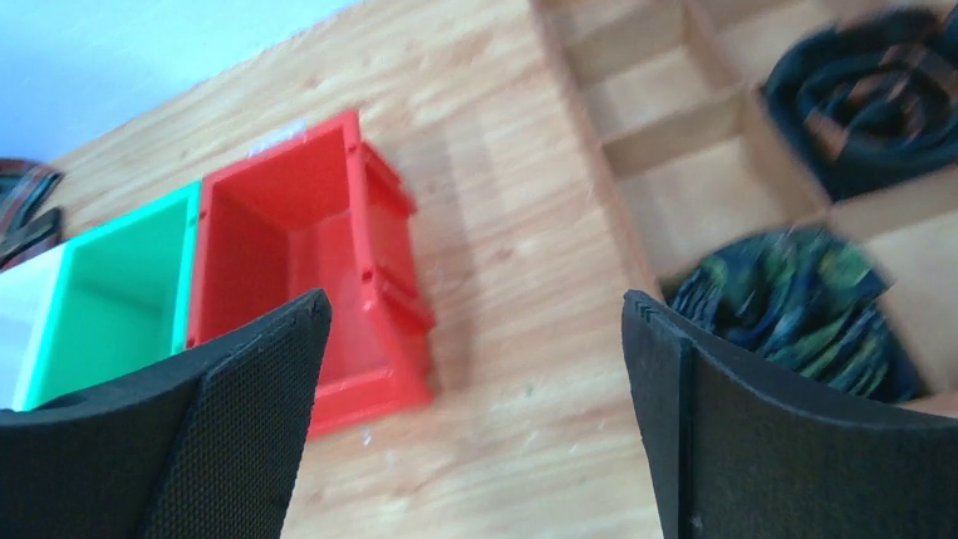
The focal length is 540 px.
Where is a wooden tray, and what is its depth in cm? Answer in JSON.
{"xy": [674, 14], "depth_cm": 34.2}
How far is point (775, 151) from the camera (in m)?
0.271
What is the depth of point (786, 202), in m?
0.281
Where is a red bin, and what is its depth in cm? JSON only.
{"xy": [305, 206], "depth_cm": 39.4}
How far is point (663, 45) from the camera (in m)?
0.360
